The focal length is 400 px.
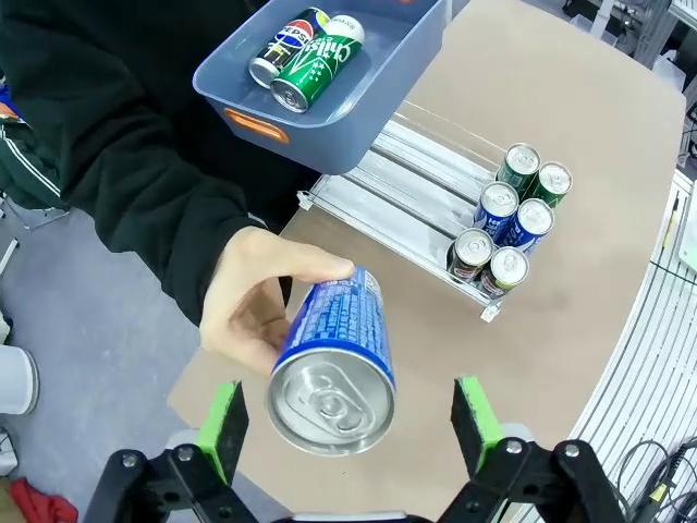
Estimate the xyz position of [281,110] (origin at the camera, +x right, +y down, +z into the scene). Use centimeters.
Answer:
(-7.8, -17.3, 41.5)

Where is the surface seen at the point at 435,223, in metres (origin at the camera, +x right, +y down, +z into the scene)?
(0.139, -0.066, 0.636)

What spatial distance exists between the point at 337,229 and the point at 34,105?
49.7cm

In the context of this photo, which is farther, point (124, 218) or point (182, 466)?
point (124, 218)

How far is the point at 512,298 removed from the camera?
592 mm

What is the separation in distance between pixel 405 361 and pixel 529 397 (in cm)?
20.8

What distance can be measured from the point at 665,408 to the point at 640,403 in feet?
0.255

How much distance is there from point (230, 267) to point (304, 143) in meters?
0.152

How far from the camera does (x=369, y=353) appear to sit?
0.156 meters

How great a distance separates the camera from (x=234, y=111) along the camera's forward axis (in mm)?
349

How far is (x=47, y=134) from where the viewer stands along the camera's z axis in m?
0.320

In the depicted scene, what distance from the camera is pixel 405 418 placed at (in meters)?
0.566

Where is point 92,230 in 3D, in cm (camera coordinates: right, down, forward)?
(-141.9, -18.4, 182.1)

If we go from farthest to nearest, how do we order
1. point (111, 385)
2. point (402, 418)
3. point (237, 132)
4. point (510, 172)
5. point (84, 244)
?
point (84, 244) > point (111, 385) > point (402, 418) > point (510, 172) > point (237, 132)

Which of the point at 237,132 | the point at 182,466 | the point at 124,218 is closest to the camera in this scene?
the point at 182,466

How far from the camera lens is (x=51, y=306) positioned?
1.724 m

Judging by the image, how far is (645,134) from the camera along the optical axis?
2.066 ft

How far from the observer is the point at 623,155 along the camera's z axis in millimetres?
625

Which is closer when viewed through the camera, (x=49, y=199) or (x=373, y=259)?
(x=373, y=259)

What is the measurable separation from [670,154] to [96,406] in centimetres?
231.9

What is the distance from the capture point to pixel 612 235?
59.0 cm

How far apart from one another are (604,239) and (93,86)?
31.02 inches

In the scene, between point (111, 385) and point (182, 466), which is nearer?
point (182, 466)
